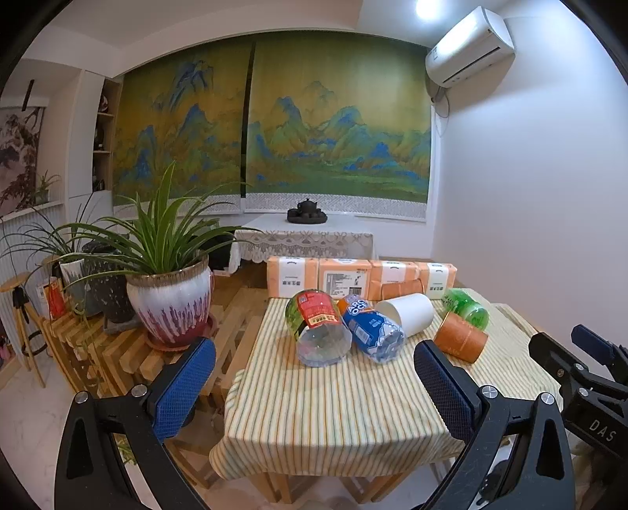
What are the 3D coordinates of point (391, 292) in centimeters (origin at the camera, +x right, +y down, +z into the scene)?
(15.6, 5.2, 47.9)

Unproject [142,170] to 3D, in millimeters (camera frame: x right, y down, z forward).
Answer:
(-1581, -889, 1655)

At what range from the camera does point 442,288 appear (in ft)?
1.723

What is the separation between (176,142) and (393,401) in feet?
7.284

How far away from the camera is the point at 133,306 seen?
12.01 inches

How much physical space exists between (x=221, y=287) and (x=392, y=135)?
1633 millimetres

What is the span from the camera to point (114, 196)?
5.624ft

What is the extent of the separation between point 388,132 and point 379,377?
1835 mm

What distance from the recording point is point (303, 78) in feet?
4.788

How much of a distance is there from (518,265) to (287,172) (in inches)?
64.96

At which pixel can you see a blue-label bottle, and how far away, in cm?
(373, 330), 32.6 cm

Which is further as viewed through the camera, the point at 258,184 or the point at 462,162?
the point at 258,184

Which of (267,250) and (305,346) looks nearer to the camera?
(305,346)

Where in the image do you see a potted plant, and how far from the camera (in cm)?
(171, 298), 30.6 cm

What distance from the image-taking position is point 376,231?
187.4cm

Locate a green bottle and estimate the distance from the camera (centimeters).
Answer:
(469, 308), 38.1 centimeters

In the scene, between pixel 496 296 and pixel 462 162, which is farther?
pixel 462 162

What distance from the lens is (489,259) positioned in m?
1.143

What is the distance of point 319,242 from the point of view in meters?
1.185

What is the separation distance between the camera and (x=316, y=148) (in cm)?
166.8

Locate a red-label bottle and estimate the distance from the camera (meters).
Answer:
(316,321), 0.307 meters
